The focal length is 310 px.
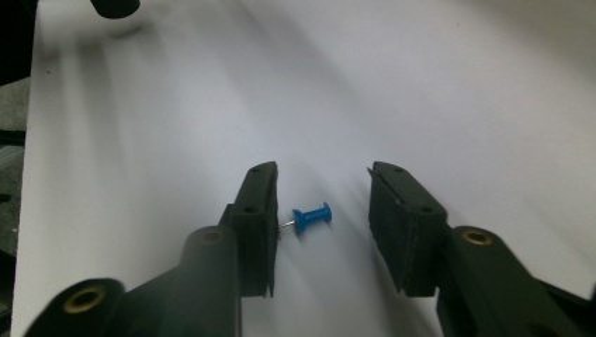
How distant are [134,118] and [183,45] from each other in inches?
2.14

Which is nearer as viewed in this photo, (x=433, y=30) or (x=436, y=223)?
(x=436, y=223)

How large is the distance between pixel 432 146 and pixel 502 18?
91 millimetres

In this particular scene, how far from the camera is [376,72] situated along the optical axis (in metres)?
0.146

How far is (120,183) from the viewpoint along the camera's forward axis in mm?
130

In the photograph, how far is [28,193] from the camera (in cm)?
13.2

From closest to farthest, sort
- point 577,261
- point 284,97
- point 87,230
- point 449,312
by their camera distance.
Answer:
point 449,312, point 577,261, point 87,230, point 284,97

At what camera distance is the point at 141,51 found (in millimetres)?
175

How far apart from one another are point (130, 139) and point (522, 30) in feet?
0.648

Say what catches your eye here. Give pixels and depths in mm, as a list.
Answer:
- small blue plastic push pin (314, 218): 109 mm

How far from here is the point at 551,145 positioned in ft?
0.384

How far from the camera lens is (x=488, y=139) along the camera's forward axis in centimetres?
12.1

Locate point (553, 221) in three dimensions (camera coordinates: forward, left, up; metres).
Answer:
(0.102, -0.086, -0.018)

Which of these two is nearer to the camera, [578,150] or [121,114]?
[578,150]

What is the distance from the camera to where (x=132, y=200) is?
12.5cm

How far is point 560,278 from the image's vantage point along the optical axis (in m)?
0.094

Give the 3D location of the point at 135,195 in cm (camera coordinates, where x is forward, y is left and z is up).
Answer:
(12.6, 6.7, -1.2)

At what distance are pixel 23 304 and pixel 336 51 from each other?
0.167 m
